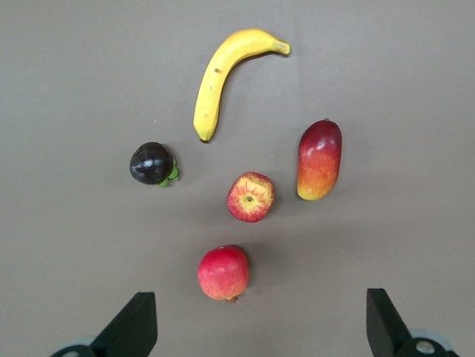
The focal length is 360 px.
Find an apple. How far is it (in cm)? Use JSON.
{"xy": [249, 200], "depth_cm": 51.2}
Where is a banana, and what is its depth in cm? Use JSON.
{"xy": [249, 42], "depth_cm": 50.3}
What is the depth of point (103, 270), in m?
0.583
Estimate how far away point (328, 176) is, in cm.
51.5
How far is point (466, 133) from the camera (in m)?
0.561
